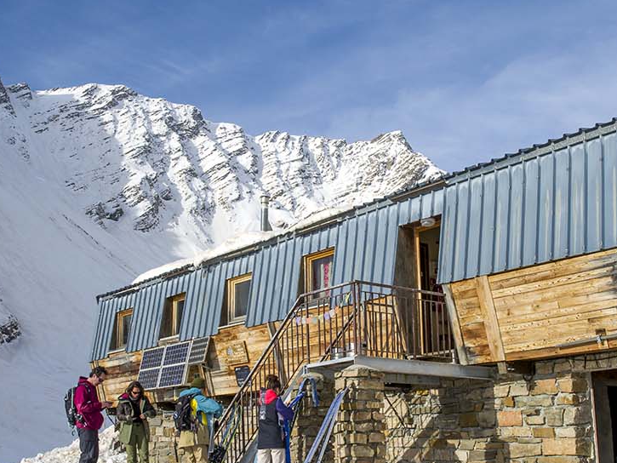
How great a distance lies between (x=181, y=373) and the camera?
20.4 m

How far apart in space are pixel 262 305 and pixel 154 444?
6448mm

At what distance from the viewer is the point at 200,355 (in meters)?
20.3

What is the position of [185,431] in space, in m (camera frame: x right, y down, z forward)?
(-2.13, 3.50, 14.68)

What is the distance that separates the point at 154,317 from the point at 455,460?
1098 cm

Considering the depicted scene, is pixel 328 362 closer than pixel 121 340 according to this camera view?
Yes

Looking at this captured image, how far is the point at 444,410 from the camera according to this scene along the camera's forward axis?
1530 cm

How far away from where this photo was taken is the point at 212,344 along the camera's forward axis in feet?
66.9

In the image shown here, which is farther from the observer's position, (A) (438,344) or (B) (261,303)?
(B) (261,303)

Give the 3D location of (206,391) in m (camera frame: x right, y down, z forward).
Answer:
(-2.43, 3.85, 20.15)

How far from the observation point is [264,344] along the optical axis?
18.5 m

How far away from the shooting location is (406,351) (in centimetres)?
1502

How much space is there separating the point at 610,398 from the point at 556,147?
6.81m

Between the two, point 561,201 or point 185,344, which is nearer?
point 561,201

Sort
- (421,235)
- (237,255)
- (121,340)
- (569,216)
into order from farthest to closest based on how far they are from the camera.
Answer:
(121,340)
(237,255)
(421,235)
(569,216)

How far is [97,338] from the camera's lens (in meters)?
25.7

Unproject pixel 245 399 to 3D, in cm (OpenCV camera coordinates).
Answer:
(-108, 291, 1452)

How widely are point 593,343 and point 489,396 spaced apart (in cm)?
258

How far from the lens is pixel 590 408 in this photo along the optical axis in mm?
13188

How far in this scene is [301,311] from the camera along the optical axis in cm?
1746

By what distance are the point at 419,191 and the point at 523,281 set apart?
3248 millimetres

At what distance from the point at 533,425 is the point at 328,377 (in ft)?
11.3

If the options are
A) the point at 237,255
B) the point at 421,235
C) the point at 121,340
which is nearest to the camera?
the point at 421,235
